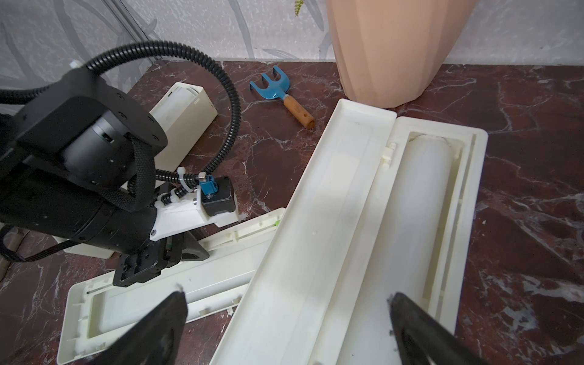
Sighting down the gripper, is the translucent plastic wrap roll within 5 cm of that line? no
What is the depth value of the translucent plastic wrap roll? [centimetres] That's 19.9 cm.
